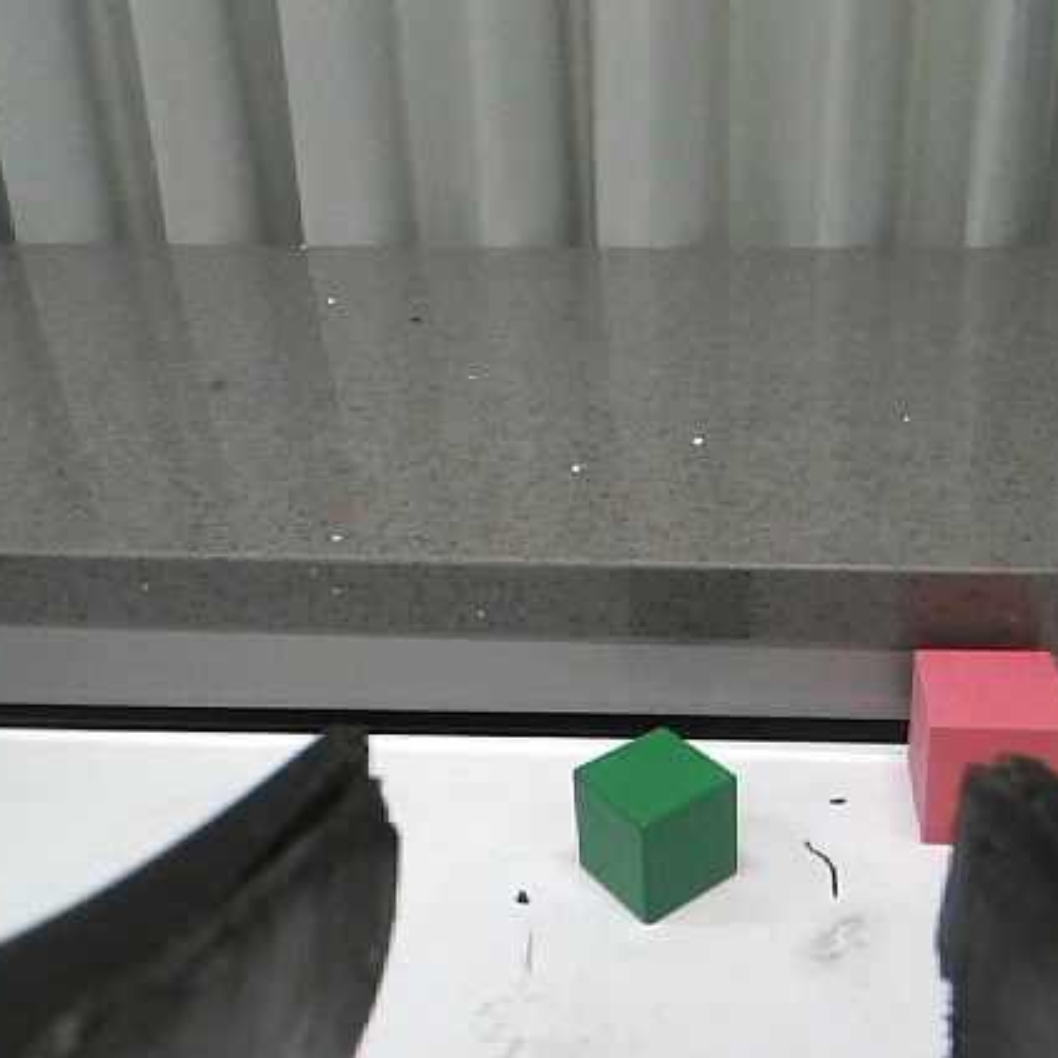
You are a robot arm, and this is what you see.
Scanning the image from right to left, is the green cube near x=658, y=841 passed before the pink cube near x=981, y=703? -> no
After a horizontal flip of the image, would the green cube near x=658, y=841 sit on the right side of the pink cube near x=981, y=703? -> yes
